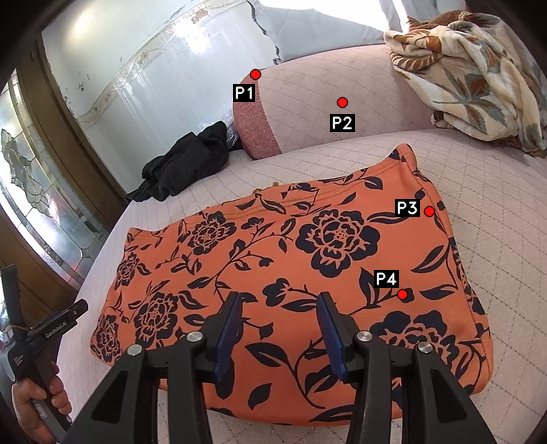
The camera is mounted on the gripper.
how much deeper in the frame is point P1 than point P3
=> 28.8 cm.
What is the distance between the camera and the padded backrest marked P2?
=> 36.4 cm.
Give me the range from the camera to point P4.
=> 12.7 cm.
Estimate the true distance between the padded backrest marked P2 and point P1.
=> 25.6 cm.
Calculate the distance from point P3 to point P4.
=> 7.6 cm.
